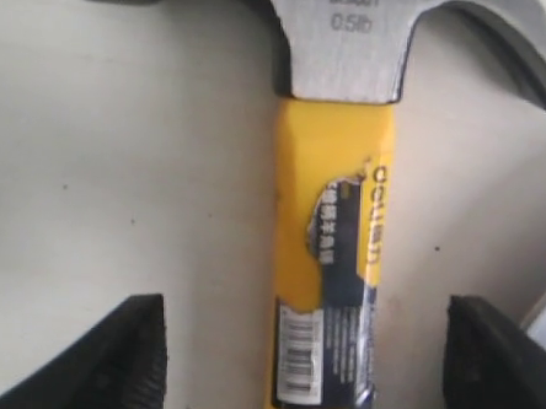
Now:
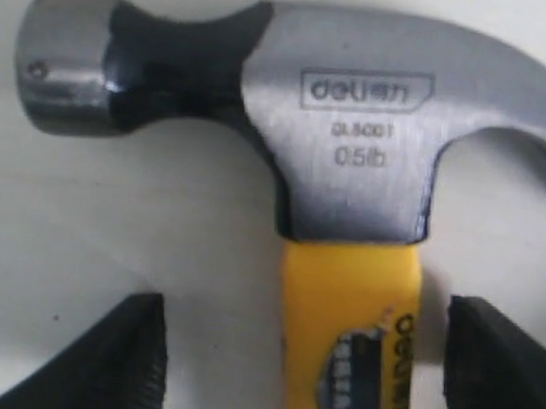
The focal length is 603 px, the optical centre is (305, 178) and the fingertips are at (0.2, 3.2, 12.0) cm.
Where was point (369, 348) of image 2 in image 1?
[352, 193]
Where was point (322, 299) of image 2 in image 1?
[314, 150]
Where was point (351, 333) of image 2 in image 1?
[337, 181]
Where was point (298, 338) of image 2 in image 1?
[292, 185]
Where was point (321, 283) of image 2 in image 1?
[313, 135]
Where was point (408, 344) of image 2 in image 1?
[382, 193]
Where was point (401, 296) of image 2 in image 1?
[378, 149]
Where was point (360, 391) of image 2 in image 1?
[343, 232]
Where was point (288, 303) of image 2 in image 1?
[284, 155]
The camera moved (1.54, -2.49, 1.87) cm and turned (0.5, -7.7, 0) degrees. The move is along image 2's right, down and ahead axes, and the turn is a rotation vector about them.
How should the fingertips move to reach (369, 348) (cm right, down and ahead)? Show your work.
Match in image 1: (352, 193)
Lens distortion: small
Without the rotation = (352, 193) rotated by (-0.5, 7.7, 0) degrees = (435, 199)
Shift in y = 199 - 348 = -149 px
Pixels from centre = 199 - 178 = 21 px
Depth = (focal length * move down - pixels from centre * move ahead) / shift = (603 * (-2.49) - 21 * 1.87) / (-149) = (-1501.47 - 39.27) / (-149) = -1540.74 / (-149) = 10.3 cm
Right of the camera = (x - centre x) * depth / focal length = (369 - 305) * 10.3 / 603 = 1.1 cm
Down from the camera = (y - centre y) * depth / focal length = (348 - 178) * 10.3 / 603 = 2.9 cm
Offset = (right, down, depth) - fingertips = (1.1, 2.9, 10.3) - (0.2, 3.2, 12.0) = (0.9, -0.3, -1.7) cm
Between the fingers? yes
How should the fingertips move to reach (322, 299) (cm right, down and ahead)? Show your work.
Match in image 1: (314, 150)
Lens distortion: small
Without the rotation = (314, 150) rotated by (-0.5, 7.7, 0) degrees = (396, 155)
Shift in y = 155 - 299 = -144 px
Pixels from centre = 155 - 178 = -23 px
Depth = (focal length * move down - pixels from centre * move ahead) / shift = (603 * (-2.49) - (-23) * 1.87) / (-144) = (-1501.47 - (-43.01)) / (-144) = -1458.46 / (-144) = 10.1 cm
Right of the camera = (x - centre x) * depth / focal length = (322 - 305) * 10.1 / 603 = 0.3 cm
Down from the camera = (y - centre y) * depth / focal length = (299 - 178) * 10.1 / 603 = 2.0 cm
Offset = (right, down, depth) - fingertips = (0.3, 2.0, 10.1) - (0.2, 3.2, 12.0) = (0.1, -1.2, -1.9) cm
Between the fingers? maybe
